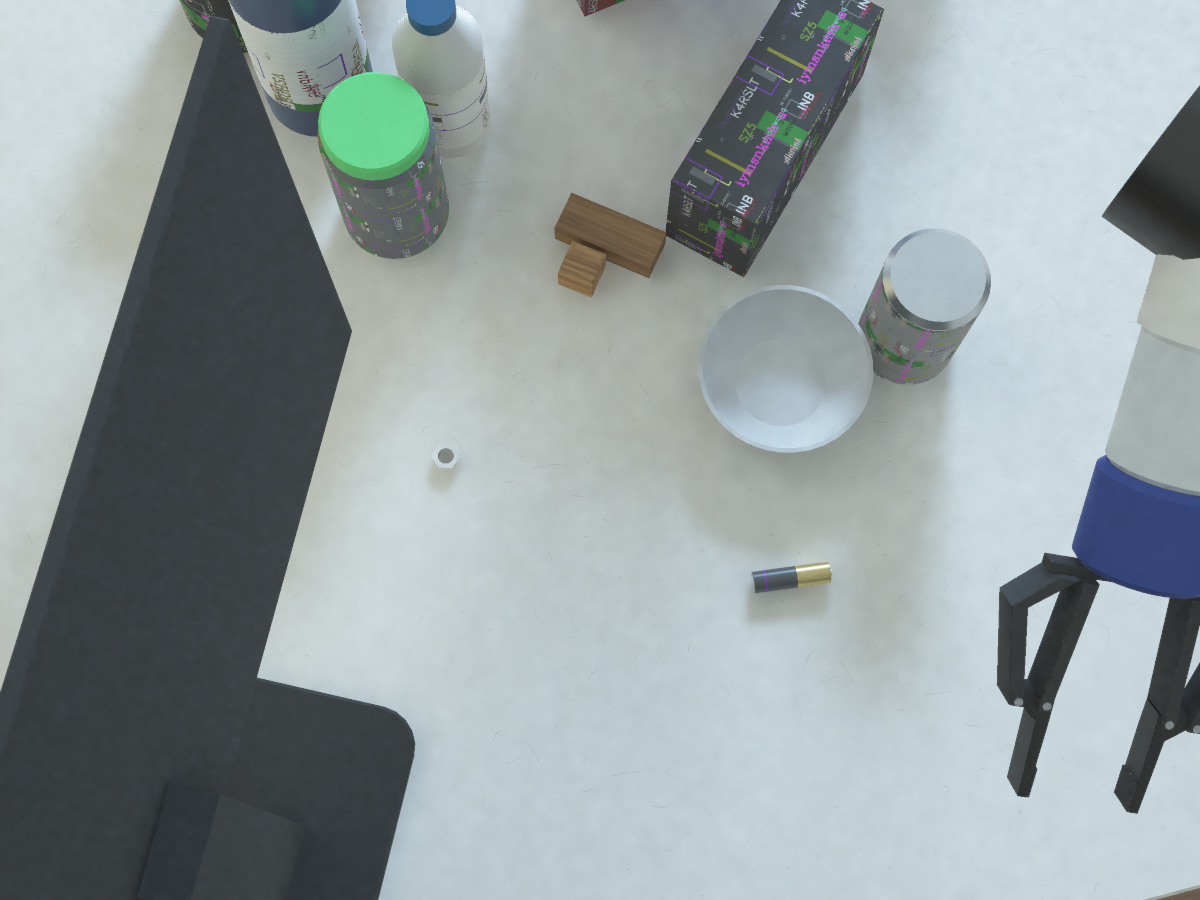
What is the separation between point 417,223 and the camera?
3.888ft

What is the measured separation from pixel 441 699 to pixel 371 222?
0.308 metres

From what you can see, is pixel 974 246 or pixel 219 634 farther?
pixel 974 246

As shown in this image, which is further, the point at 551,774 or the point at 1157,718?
the point at 551,774

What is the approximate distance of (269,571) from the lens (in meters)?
0.994

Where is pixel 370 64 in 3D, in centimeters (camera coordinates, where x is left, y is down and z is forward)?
(15.7, -26.3, 124.5)

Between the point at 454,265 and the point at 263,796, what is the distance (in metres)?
0.372

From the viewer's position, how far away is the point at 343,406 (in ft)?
3.969

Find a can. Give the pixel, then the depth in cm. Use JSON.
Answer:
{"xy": [924, 304], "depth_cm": 110.2}

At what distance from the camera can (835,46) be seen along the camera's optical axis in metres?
1.174

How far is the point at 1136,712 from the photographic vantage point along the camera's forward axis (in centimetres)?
116.1

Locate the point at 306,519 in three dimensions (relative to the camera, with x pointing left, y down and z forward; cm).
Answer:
(19.2, 4.5, 119.0)

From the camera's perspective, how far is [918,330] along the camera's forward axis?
43.65 inches

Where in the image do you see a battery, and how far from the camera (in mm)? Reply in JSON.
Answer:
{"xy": [791, 577], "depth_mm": 1168}

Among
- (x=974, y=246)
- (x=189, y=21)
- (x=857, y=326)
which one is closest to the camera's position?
(x=974, y=246)

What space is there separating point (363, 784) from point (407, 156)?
0.389 m

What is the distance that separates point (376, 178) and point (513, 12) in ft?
0.789

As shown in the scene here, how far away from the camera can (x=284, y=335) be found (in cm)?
91.0

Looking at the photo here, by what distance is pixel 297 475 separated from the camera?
1012 millimetres
